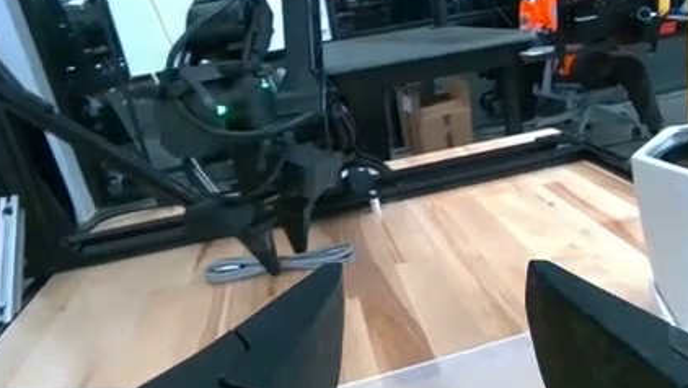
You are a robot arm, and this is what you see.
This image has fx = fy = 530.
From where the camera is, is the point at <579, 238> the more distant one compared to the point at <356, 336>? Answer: Yes.
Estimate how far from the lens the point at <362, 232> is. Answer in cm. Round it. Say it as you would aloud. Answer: Sixty-five centimetres.
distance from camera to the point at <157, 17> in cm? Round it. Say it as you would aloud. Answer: Three hundred ten centimetres.
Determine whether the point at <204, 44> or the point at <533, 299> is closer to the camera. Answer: The point at <533, 299>.
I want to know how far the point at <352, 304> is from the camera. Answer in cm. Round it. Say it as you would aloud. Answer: Fifty centimetres.
